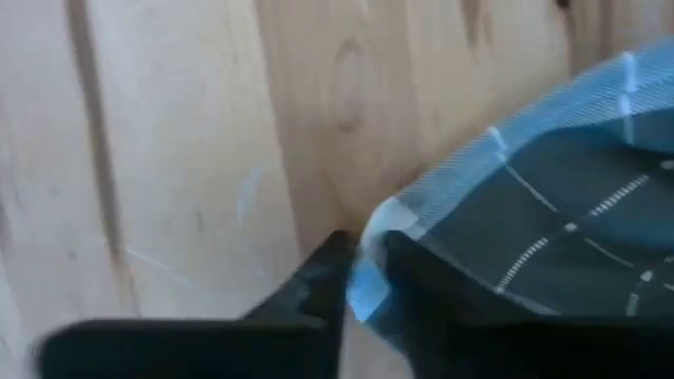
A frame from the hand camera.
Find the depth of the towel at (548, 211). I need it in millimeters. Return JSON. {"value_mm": 102}
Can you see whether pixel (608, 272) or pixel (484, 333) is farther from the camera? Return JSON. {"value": "pixel (608, 272)"}
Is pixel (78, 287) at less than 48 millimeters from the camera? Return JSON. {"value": false}
